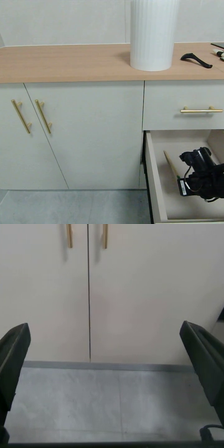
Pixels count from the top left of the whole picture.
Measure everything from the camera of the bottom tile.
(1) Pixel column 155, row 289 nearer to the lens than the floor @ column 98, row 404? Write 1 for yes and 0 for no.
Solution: 1
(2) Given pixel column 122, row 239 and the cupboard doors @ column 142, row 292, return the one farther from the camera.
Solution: the cupboard doors @ column 142, row 292
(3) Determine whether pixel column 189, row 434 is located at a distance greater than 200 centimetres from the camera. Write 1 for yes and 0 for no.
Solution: 0
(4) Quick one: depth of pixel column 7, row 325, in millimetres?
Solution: 593 millimetres
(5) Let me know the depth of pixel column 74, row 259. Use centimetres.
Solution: 46.9 centimetres
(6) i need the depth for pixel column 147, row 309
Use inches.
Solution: 22.6 inches
